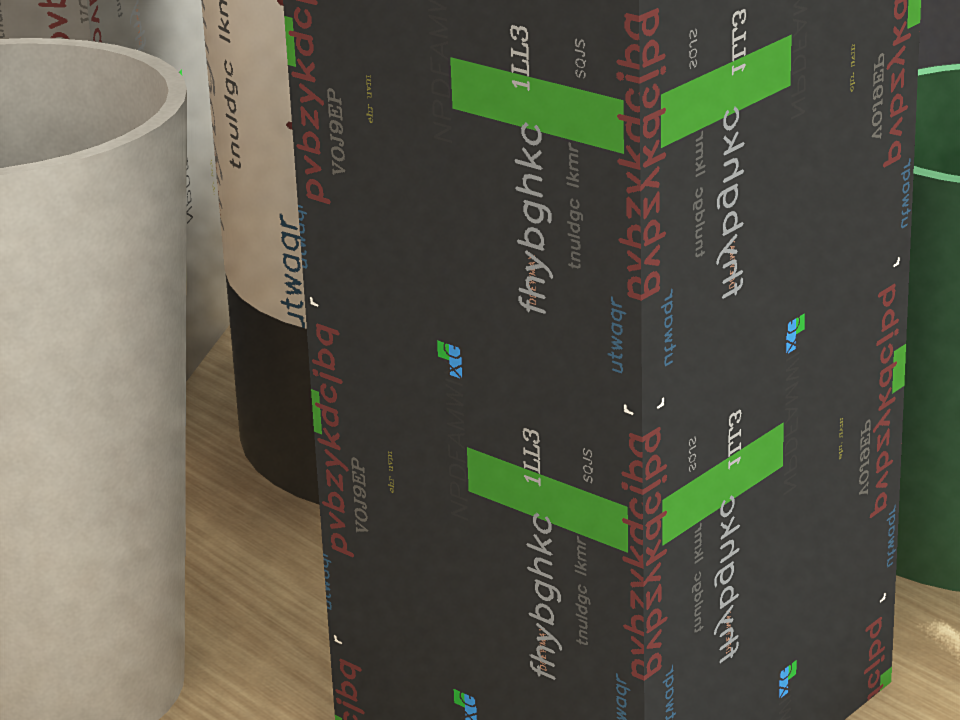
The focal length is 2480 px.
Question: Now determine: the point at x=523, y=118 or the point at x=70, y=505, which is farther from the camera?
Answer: the point at x=70, y=505

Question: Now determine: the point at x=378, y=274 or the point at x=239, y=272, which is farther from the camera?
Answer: the point at x=239, y=272

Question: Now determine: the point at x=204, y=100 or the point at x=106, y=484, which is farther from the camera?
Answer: the point at x=204, y=100

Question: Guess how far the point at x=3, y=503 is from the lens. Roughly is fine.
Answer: 40 cm

